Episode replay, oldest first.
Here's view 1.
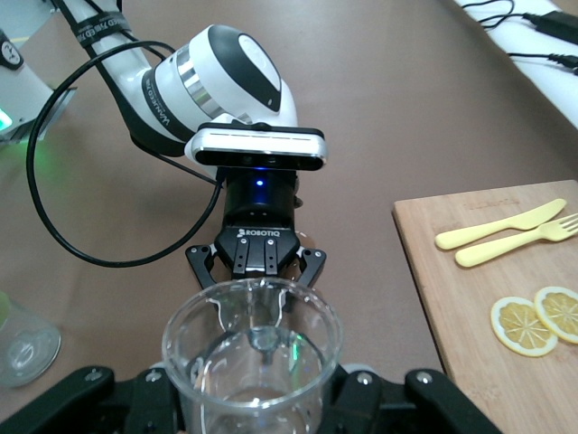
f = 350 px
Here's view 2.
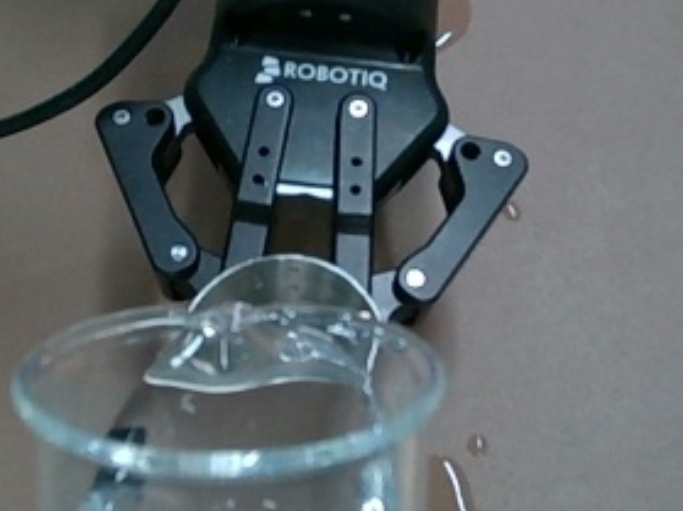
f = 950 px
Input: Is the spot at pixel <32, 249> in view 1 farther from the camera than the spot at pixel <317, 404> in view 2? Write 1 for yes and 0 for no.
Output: 1
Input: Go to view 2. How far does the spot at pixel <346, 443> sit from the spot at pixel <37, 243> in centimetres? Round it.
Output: Around 30 cm
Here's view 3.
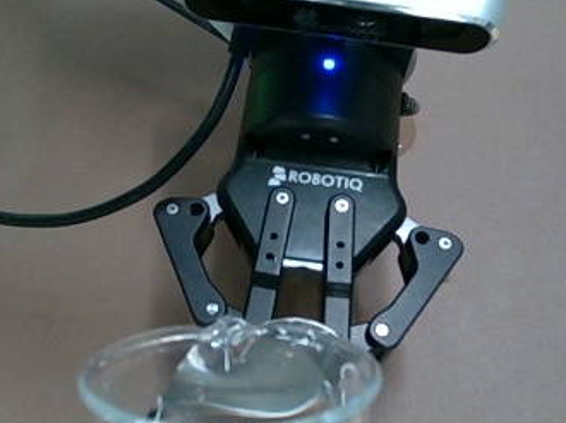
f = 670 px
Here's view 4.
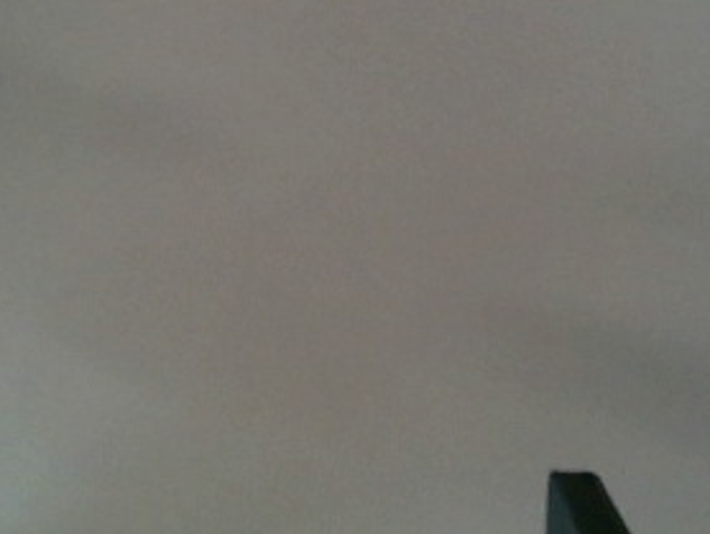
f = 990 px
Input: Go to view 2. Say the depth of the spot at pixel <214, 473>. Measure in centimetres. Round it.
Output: Around 11 cm
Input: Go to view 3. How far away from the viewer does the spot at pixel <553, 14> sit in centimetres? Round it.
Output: Around 44 cm
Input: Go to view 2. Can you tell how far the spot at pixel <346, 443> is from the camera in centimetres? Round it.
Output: Around 12 cm
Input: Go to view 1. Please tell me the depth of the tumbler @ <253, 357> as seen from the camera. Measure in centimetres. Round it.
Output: Around 13 cm
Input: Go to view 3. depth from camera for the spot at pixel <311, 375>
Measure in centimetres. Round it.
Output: Around 15 cm
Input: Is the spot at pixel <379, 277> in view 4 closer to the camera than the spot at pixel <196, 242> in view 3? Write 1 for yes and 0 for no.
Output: 0
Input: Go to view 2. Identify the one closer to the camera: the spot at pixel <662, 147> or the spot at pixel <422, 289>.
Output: The spot at pixel <422, 289>
